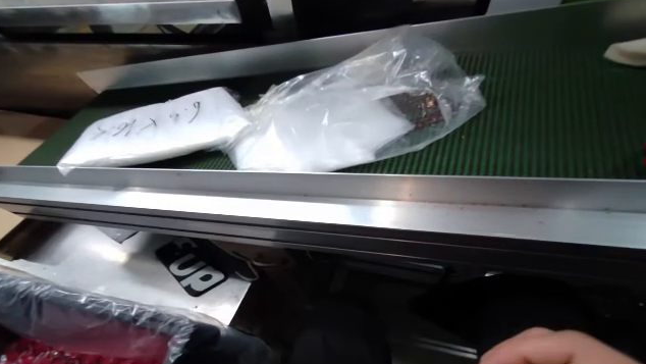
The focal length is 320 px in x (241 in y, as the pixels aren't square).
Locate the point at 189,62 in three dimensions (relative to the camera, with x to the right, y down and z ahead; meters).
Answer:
(-0.225, -0.255, 0.635)

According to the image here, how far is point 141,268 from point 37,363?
29.3 cm

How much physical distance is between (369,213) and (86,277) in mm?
630

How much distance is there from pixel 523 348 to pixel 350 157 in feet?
0.86

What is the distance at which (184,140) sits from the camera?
417mm

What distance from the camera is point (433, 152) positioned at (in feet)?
1.14

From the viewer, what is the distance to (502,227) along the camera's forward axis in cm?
24.5

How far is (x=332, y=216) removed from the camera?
27.6 centimetres

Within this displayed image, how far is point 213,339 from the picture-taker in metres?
0.33

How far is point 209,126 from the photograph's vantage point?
0.43 m

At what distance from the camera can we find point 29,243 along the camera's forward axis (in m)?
0.66

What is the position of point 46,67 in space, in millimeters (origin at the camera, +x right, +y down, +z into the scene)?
(-599, -314, 806)

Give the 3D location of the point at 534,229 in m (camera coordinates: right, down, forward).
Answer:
(0.155, 0.046, 0.237)

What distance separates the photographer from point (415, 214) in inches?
10.57

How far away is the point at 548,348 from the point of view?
4.59 inches

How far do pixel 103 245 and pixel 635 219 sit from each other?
803 mm

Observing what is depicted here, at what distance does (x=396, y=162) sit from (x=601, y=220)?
0.581 feet
